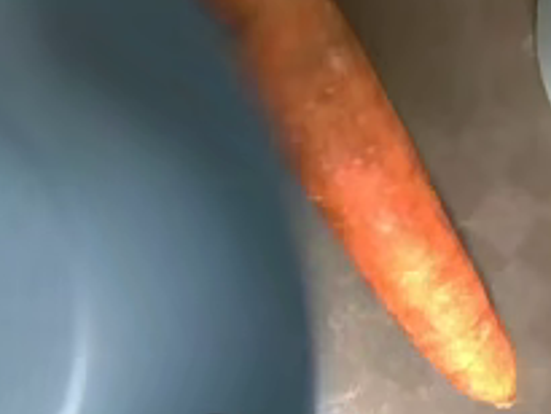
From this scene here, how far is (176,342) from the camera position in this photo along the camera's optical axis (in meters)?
0.160

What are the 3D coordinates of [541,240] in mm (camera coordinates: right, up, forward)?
(57, -7, 188)

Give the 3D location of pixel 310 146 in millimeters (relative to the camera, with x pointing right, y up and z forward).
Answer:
(6, 11, 158)

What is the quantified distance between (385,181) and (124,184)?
48mm

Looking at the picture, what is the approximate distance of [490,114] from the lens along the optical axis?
0.183 m

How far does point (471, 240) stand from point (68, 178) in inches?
3.33

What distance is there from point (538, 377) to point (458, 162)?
0.168 ft

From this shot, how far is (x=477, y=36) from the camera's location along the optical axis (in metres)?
0.180

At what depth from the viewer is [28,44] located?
152 millimetres

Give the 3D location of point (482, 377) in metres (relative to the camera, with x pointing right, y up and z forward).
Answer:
(0.041, -0.034, 0.178)

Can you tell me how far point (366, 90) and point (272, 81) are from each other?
1.8cm

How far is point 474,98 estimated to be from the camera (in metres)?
0.182

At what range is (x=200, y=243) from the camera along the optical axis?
6.05 inches

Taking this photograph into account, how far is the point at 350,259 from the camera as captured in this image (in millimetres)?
184

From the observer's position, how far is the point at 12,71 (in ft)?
0.511

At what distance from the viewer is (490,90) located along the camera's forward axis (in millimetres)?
182

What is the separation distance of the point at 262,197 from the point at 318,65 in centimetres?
2.6
